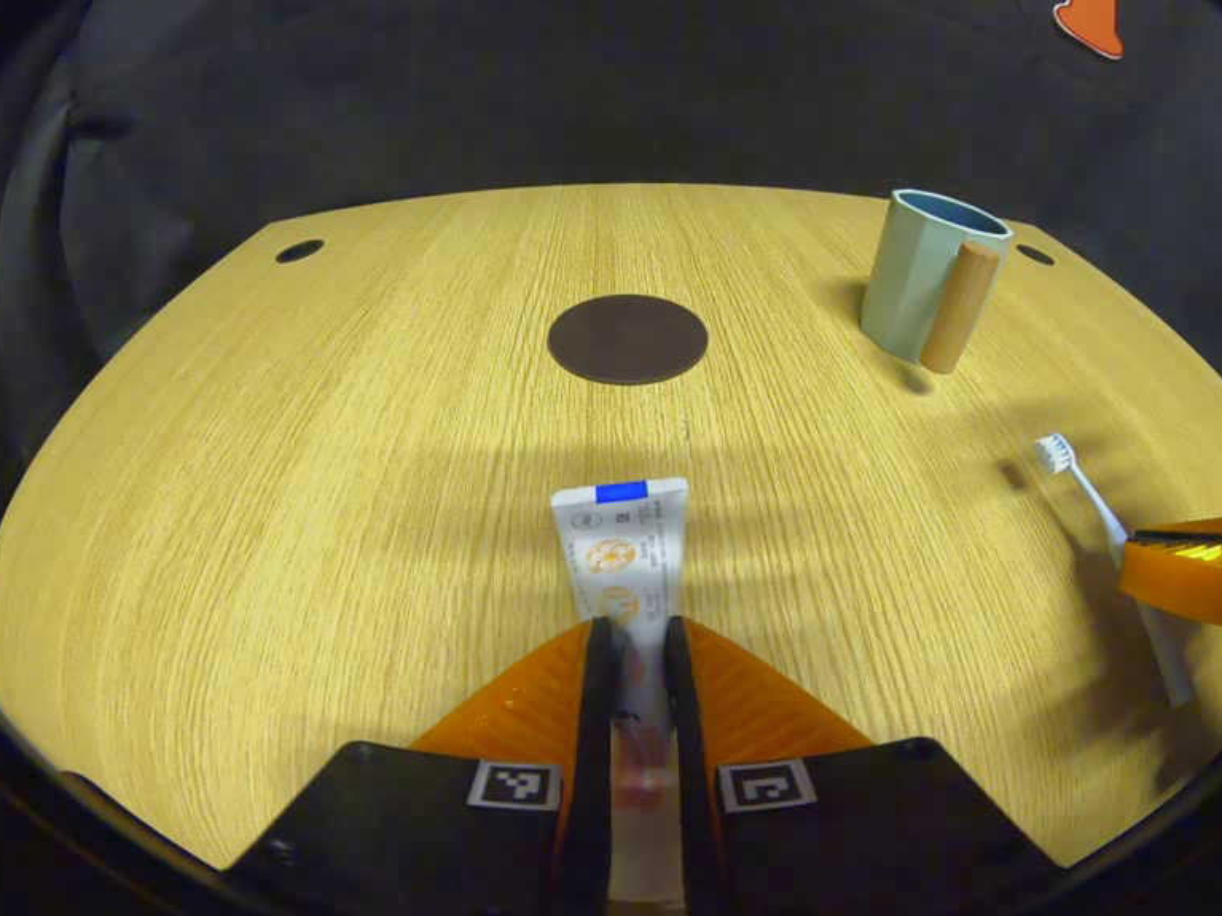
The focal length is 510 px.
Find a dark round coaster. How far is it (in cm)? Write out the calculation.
Position in the image: (622, 336)
Edges: (548, 340), (708, 340)
Apparent size = 708 - 548 = 160 px
Actual size ≈ 9.5 cm
Distance from the camera = focal length * actual size / apparent size = 510 * 9.5 / 160 = 30.3 cm
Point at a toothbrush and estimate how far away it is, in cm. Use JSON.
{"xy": [1055, 448], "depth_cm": 19.5}
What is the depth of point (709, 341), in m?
0.302
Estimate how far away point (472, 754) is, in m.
0.071
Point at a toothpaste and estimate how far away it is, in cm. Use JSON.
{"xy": [622, 516], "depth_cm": 12.6}
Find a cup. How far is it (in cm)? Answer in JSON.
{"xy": [934, 222], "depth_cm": 22.5}
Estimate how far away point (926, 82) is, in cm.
42.5
